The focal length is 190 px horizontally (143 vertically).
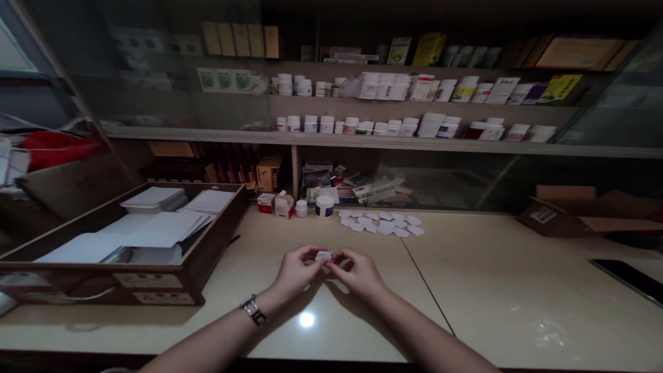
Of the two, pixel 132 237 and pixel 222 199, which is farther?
pixel 222 199

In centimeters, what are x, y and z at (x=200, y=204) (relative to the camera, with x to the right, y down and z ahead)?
(-36.1, 6.6, 50.9)

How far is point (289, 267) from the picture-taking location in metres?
0.346

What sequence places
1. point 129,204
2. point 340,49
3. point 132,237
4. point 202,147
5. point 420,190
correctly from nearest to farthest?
1. point 132,237
2. point 129,204
3. point 340,49
4. point 202,147
5. point 420,190

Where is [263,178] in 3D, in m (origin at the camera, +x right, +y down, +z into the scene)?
(-0.246, -0.040, 0.673)

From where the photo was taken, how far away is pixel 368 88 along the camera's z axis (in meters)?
0.456

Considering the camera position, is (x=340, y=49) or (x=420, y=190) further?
(x=420, y=190)

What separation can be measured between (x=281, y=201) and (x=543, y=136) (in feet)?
2.426

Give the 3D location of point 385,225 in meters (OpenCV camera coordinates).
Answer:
(0.157, 0.152, 0.595)

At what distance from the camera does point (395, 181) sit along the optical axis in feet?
2.409

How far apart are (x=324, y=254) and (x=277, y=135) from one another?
377mm

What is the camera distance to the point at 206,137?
1.499ft

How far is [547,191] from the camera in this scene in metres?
0.637

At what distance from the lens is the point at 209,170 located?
2.012ft

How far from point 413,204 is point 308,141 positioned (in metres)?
0.463

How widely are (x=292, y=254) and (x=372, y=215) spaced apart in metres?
0.336

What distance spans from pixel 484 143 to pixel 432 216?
31.3 centimetres

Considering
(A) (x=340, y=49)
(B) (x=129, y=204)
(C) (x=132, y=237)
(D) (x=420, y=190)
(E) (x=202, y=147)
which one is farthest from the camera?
(D) (x=420, y=190)

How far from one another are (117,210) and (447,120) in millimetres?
885

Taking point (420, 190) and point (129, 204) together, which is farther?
point (420, 190)

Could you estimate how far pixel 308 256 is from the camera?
0.402 m

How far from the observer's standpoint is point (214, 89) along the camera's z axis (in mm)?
480

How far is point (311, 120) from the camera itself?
48.6cm
